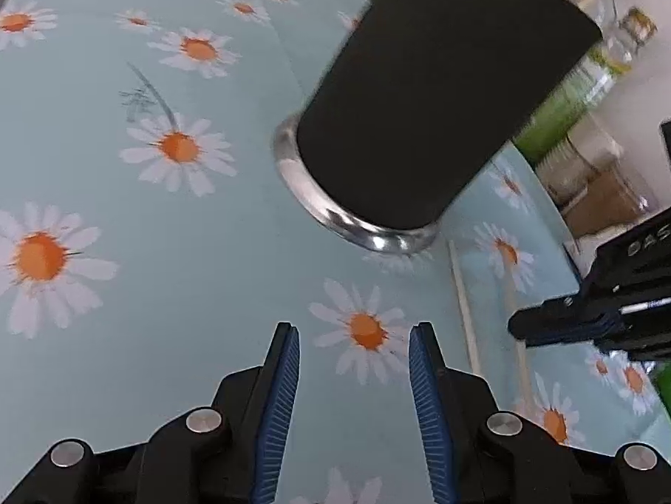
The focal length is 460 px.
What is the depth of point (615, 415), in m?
0.269
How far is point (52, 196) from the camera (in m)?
0.166
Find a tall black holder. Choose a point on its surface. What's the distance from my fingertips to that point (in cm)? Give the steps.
Where the fingertips would meet: at (356, 343), depth ~ 13.1 cm
Tall black holder: at (463, 41), depth ~ 17.9 cm
Forward = object depth - fingertip depth = 17.9 - 13.1 = 4.8 cm
Right of the fingertips ~ 4.5 cm
Down from the fingertips ~ -11.1 cm
Straight-line distance = sqrt(forward**2 + right**2 + down**2) = sqrt(4.8**2 + 4.5**2 + (-11.1)**2) = 12.9 cm
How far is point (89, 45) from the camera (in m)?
0.236
